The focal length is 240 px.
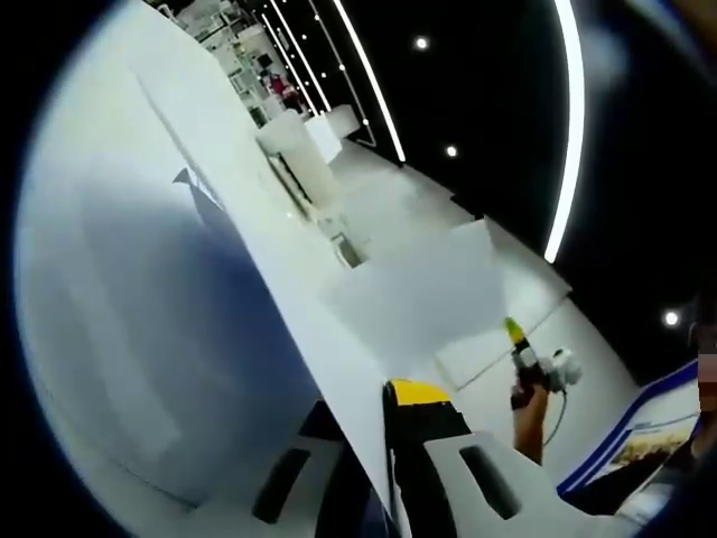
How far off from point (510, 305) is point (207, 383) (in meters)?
2.792

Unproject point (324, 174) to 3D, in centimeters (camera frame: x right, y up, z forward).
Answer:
(-18.2, 31.9, 73.2)

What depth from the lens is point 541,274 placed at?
95.52 inches

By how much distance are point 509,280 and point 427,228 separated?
145.5cm

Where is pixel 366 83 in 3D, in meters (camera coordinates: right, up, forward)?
(-0.244, 3.841, 3.763)

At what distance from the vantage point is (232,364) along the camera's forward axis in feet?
0.314

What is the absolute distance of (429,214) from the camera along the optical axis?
11.864ft

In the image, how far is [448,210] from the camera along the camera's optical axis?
356.4 cm

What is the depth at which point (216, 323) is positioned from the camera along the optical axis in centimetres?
10.2

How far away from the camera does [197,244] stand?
117 mm

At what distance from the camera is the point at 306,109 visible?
17.155ft

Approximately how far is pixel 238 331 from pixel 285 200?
1.601 ft

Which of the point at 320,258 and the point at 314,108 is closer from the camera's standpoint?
the point at 320,258

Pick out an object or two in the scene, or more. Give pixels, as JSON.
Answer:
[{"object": "large white sheet", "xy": [167, 280]}]

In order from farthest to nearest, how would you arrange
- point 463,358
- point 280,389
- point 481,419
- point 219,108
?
point 463,358
point 481,419
point 219,108
point 280,389

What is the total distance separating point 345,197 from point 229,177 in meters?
4.565

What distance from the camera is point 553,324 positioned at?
6.673 ft

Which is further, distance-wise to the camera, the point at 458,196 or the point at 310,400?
the point at 458,196
